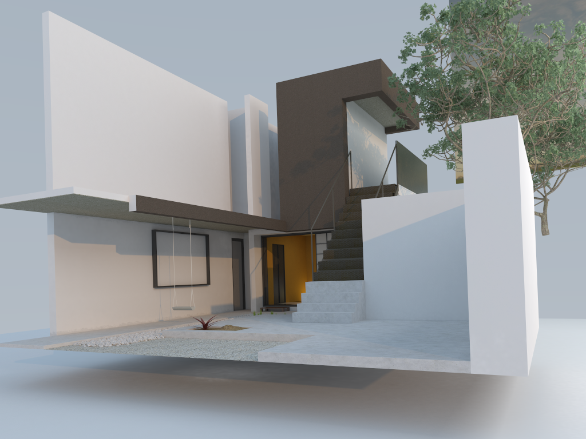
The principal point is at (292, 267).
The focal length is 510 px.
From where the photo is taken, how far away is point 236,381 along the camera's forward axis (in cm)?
784

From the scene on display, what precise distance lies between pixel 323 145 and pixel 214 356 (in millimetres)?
7329

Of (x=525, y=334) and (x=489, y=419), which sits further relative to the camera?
(x=489, y=419)

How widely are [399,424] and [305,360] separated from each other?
1200 mm

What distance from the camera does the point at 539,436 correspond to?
4.83 meters

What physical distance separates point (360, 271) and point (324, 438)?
198 inches

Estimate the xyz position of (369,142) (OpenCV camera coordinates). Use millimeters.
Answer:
(2091, -3404, 13727)

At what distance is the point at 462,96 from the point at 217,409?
27.7 ft

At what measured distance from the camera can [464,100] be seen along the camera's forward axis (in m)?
10.6

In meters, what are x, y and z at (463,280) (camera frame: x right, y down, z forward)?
(2.91, 0.24, 8.63)

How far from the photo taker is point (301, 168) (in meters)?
12.4

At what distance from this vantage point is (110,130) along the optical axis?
1019cm

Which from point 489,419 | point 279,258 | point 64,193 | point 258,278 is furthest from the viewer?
point 279,258

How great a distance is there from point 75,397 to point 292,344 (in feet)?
10.8

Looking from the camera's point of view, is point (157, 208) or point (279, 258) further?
point (279, 258)

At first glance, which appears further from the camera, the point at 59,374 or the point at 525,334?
the point at 59,374

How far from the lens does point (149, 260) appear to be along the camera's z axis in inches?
435

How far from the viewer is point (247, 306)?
47.4 feet

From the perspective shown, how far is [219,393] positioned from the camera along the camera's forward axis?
23.2ft

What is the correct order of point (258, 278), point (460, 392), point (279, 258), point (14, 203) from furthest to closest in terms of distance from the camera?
point (279, 258) > point (258, 278) > point (14, 203) > point (460, 392)

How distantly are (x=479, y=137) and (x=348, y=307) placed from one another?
15.6 feet

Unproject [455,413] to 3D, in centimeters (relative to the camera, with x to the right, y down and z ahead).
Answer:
(183, 165, 569)

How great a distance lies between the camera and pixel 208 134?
43.1 ft
